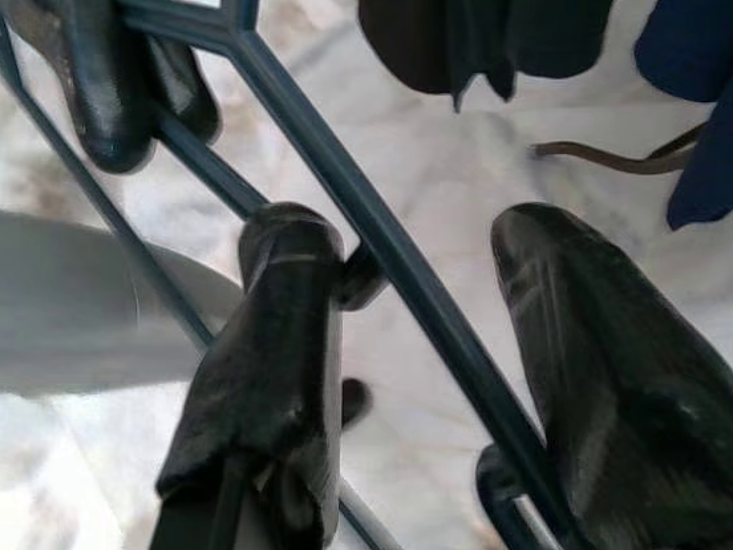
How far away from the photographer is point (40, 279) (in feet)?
0.816

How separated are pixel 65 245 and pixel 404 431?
1.925 feet

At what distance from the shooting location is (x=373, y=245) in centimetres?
8.9

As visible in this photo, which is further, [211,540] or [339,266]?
[339,266]

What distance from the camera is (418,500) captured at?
2.348ft

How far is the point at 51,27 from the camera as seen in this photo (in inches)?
4.74

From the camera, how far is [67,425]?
90.7 cm

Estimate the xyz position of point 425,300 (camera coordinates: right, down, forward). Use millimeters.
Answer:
(9, 4, 86)

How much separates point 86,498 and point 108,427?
11.1cm

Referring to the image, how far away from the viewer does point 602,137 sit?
90.9cm

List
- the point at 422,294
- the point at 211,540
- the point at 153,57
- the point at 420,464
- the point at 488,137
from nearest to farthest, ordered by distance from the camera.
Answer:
the point at 211,540
the point at 422,294
the point at 153,57
the point at 420,464
the point at 488,137

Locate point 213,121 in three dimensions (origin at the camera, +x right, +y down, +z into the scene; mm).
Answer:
(-39, -39, 134)

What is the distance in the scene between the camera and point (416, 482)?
2.386 ft

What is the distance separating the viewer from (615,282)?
0.070m

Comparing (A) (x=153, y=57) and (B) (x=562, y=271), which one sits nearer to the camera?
(B) (x=562, y=271)

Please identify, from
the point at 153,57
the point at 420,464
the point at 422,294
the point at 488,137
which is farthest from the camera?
the point at 488,137

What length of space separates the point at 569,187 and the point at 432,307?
2.855 ft

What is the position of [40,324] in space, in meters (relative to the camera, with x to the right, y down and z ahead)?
(-0.154, 0.023, 0.248)

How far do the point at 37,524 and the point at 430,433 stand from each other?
2.101ft

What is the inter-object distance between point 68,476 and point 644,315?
3.305 feet

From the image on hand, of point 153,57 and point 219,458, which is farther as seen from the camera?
point 153,57

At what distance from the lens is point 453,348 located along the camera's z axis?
0.281 feet

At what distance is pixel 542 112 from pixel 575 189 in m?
0.182
